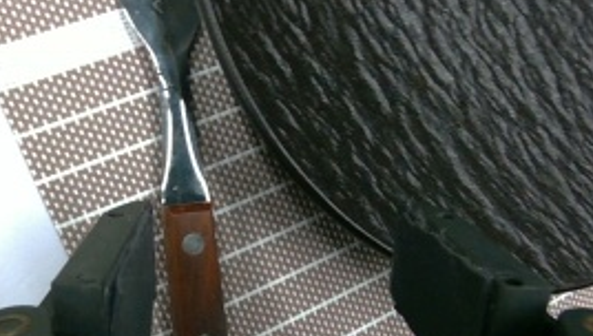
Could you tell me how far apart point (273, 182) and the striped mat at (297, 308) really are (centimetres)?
3.8 centimetres
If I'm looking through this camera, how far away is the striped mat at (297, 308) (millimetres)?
142 millimetres
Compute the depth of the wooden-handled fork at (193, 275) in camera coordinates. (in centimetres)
12.0 centimetres
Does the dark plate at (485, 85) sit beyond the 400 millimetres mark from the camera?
nope
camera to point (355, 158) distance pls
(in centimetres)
13.0 centimetres
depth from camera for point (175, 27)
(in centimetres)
13.0 centimetres
